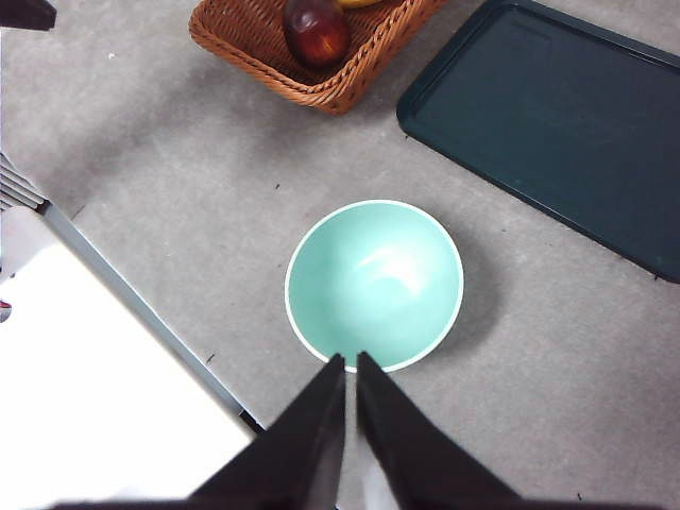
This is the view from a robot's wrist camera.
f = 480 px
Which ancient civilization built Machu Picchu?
The Inca
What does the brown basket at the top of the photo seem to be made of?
It seems to be made of woven wicker.
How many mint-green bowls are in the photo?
One
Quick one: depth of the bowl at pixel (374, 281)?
It's about 37.2 cm away.
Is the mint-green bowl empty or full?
Empty
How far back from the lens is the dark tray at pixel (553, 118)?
The dark tray at pixel (553, 118) sits about 38.1 cm away.
